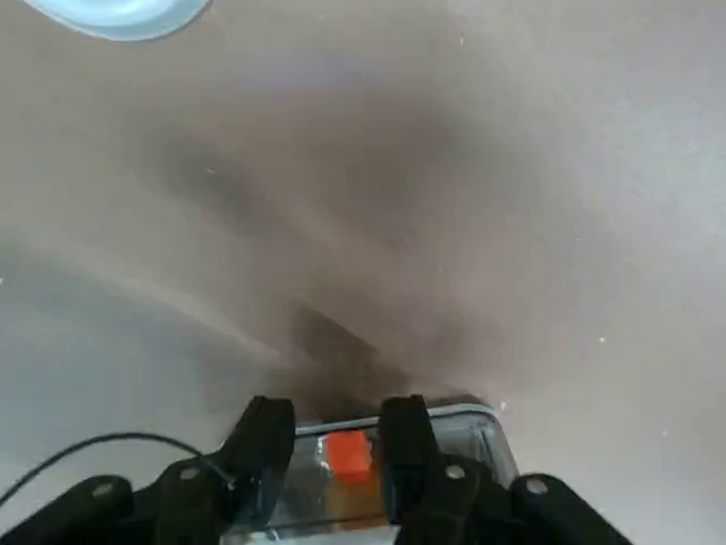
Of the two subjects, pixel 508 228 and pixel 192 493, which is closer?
pixel 192 493

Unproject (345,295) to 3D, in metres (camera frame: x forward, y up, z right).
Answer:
(0.161, -0.007, -0.008)

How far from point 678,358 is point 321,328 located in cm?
15.2

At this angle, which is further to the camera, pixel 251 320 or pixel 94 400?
pixel 94 400

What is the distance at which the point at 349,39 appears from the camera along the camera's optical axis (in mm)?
115

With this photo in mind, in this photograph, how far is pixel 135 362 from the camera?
0.175m

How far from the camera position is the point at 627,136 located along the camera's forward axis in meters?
0.132

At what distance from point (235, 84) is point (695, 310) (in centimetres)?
18.6

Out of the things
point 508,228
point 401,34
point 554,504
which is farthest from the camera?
point 508,228

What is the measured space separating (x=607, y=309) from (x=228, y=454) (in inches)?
5.72

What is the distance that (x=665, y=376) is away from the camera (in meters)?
0.192

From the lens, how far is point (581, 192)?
142mm

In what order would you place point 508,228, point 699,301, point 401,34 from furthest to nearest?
1. point 699,301
2. point 508,228
3. point 401,34

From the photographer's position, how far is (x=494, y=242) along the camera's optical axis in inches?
5.95

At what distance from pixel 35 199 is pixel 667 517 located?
35.2 cm

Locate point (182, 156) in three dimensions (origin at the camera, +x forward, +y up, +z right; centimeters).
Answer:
(13.0, 3.6, -5.5)

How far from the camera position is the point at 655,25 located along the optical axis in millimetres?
116

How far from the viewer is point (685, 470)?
0.765 ft

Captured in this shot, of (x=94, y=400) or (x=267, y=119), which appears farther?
(x=94, y=400)

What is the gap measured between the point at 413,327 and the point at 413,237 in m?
0.040

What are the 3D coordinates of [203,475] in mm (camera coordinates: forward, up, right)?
(98, -44, -36)

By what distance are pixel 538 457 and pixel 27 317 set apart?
234 millimetres

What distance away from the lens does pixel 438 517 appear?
0.274 feet
